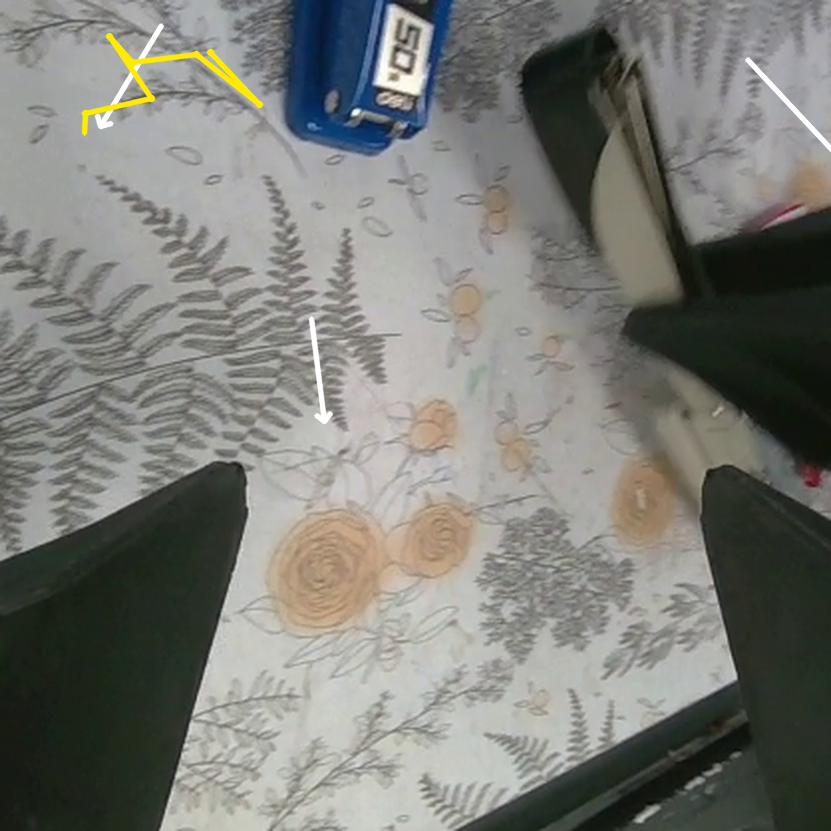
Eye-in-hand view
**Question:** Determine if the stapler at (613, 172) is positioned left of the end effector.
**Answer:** no

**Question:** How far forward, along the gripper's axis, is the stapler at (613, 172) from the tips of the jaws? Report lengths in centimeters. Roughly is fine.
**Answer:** 10

